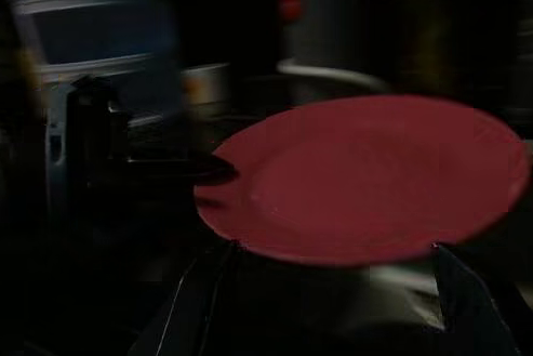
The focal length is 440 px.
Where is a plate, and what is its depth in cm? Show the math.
Location: (371, 179)
Opposite edges: (193, 196), (530, 165)
Size in pixels = √((530 − 193)² + (196 − 165)²) = 338 px
True size ≈ 20.6 cm
Distance = focal length × true size / size in pixels = 440 × 20.6 / 338 = 26.8 cm
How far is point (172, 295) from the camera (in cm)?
8.2
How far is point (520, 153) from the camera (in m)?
0.259
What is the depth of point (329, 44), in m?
0.572
